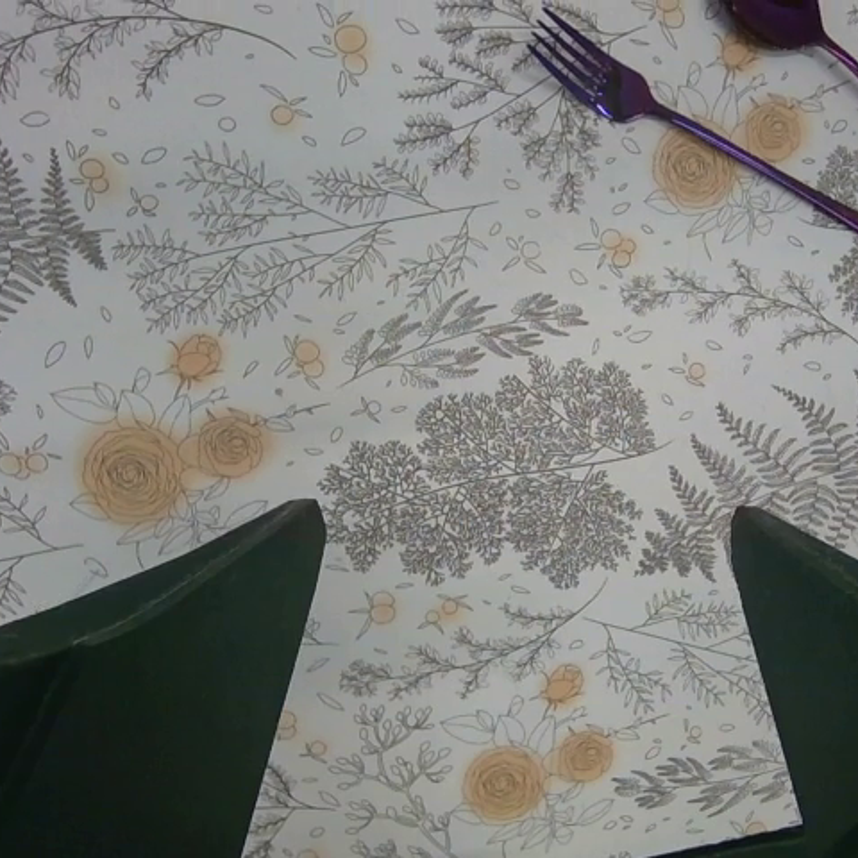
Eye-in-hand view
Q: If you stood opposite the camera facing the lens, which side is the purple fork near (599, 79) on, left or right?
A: left
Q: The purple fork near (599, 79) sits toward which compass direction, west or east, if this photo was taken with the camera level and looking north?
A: east
